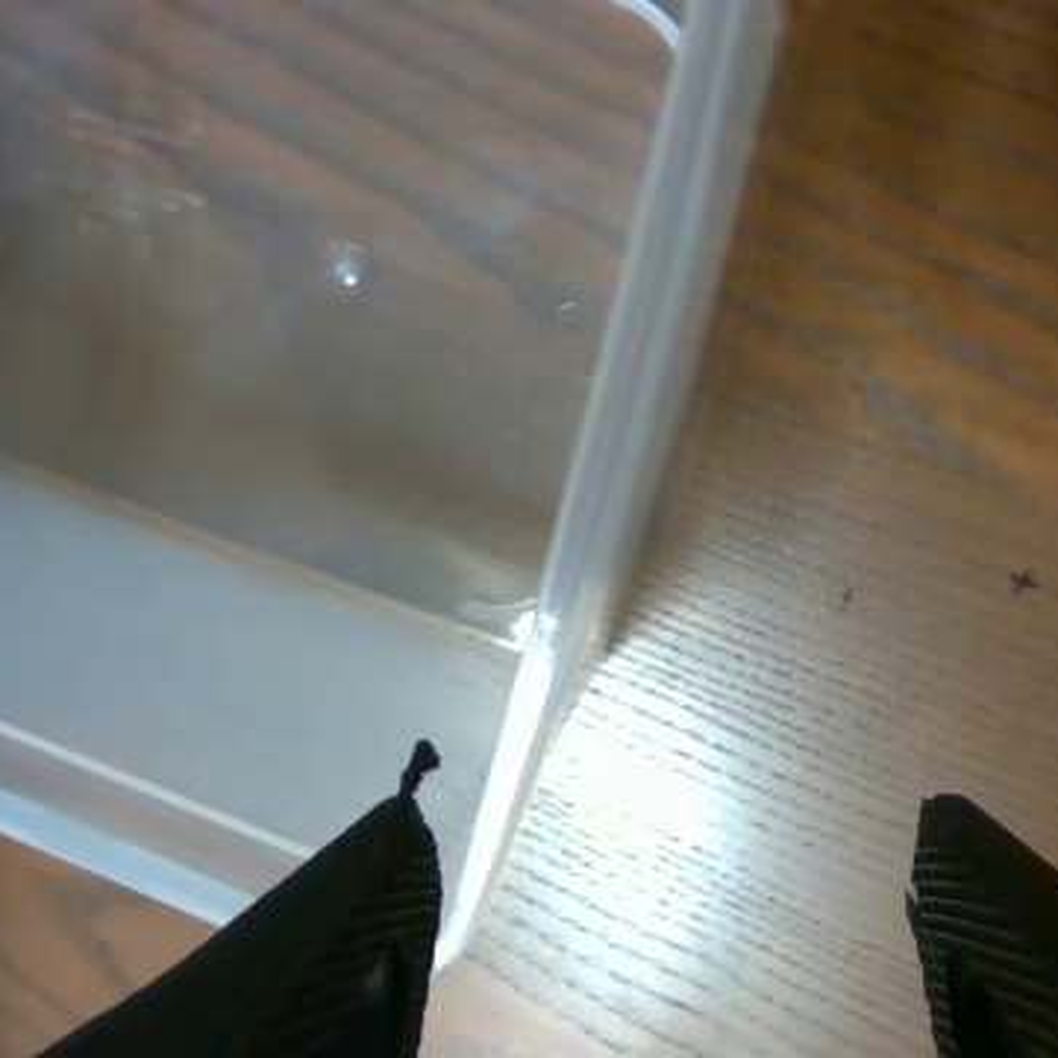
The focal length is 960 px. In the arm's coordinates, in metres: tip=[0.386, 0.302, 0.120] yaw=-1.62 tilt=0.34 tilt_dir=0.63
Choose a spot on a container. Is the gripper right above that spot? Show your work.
Container: pixel (230, 274)
Where the gripper would land: (793, 586)
Offset right in the picture ≈ -0.141 m
Offset up in the picture ≈ 0.071 m
Picture right, in the arm's axes = (cos(yaw), sin(yaw)) = (cos(-1.62), sin(-1.62)) = (-0.049, -0.999)
Picture up, in the arm's axes = (-sin(yaw), cos(yaw)) = (0.999, -0.049)
Move = offset right × picture right + offset up × picture up = -0.141 × (-0.049, -0.999) + 0.071 × (0.999, -0.049) = (0.078, 0.137) m
New position = tip + move = (0.386, 0.302) + (0.078, 0.137) = (0.464, 0.439) m
Distance to move = √(0.078² + 0.137²) = 0.158 m
Lined up (within 0.02 m)? 0.158 ≥ 0.02, so no
